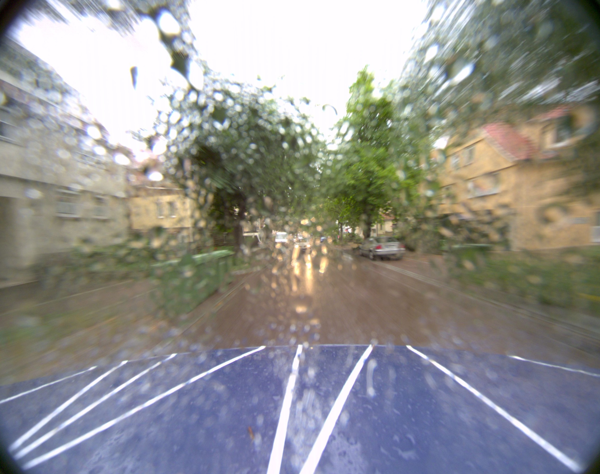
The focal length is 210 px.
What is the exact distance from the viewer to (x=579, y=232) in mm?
12358

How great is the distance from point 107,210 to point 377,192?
49.1ft

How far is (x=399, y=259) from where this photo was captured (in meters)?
12.4

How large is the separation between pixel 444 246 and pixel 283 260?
1047cm

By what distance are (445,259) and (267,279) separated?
629cm

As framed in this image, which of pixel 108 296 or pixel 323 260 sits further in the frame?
pixel 323 260

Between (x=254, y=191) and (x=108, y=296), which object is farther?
(x=254, y=191)

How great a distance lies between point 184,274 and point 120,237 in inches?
460

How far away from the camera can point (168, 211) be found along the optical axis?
59.3ft

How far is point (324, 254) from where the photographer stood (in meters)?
18.3

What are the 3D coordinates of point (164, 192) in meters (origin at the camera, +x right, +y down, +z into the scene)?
(-11.55, -3.97, 17.74)

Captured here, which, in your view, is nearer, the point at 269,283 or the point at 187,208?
the point at 269,283

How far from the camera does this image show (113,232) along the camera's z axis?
11.8 meters

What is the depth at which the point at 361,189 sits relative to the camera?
41.5 ft

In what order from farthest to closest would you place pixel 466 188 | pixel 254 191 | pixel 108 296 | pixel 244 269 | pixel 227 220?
1. pixel 466 188
2. pixel 227 220
3. pixel 254 191
4. pixel 244 269
5. pixel 108 296

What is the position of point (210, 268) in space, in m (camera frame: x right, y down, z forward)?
(-2.29, 0.72, 5.31)

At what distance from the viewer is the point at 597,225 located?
12.5 m

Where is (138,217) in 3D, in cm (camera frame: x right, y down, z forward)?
(-1417, -192, 1834)

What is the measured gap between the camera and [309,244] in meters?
22.2

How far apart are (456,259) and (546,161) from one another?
12194mm

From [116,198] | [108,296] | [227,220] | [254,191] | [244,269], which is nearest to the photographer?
[108,296]

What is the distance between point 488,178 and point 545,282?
13694 mm

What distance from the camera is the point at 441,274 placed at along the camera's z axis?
8.04 meters
